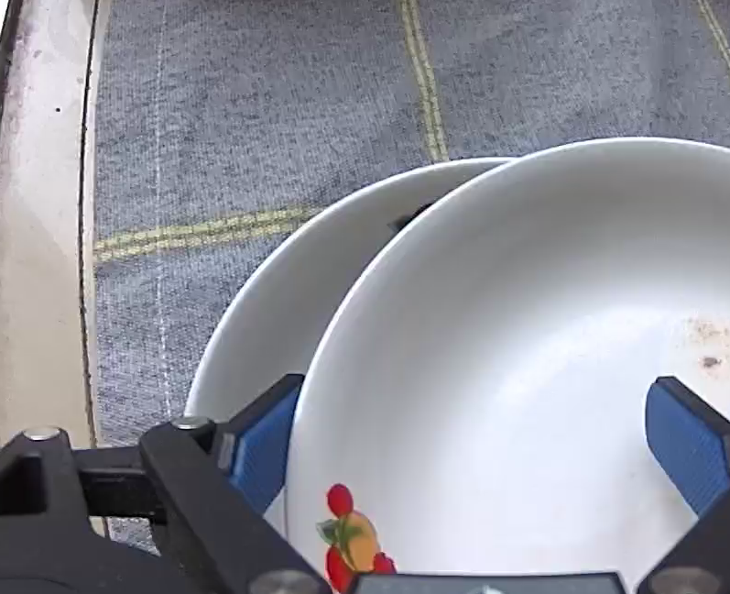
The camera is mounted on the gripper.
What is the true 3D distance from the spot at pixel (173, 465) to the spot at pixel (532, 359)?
0.096 m

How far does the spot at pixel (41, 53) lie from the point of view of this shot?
0.243 m

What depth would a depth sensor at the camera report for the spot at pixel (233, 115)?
0.236 m

